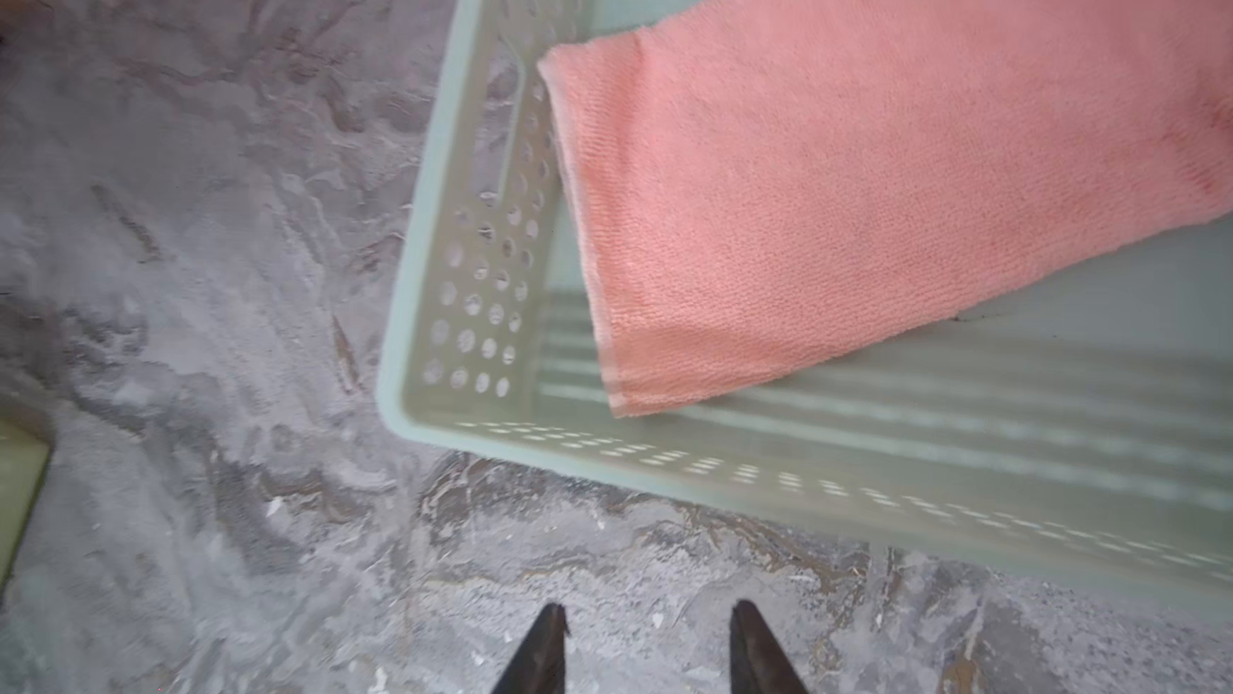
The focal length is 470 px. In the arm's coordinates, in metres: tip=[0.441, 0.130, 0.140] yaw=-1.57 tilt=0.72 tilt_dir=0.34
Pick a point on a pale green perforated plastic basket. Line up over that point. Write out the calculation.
Pale green perforated plastic basket: pixel (454, 273)
Going straight down, the gripper lands at: (722, 537)
Offset right in the image ≈ -0.094 m
Offset up in the image ≈ 0.102 m
Image right, in the arm's axes = (cos(yaw), sin(yaw)) = (cos(-1.57), sin(-1.57)) = (0.001, -1.000)
Image up, in the arm's axes = (-sin(yaw), cos(yaw)) = (1.000, 0.001)
Move = offset right × image right + offset up × image up = -0.094 × (0.001, -1.000) + 0.102 × (1.000, 0.001) = (0.102, 0.094) m
New position = tip + move = (0.441, 0.130) + (0.102, 0.094) = (0.543, 0.224) m
Length of the move = √(0.102² + 0.094²) = 0.139 m
Lined up before the move (within 0.02 m)? 0.139 ≥ 0.02, so no
